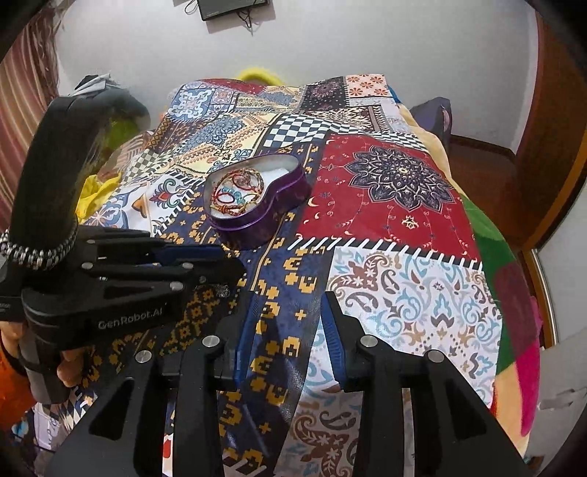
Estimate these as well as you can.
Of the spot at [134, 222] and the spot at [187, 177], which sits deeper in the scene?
The spot at [187, 177].

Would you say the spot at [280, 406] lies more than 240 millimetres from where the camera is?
No.

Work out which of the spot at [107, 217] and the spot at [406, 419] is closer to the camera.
The spot at [406, 419].

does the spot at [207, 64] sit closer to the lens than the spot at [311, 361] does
No.

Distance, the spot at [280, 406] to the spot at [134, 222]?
Approximately 251 millimetres.

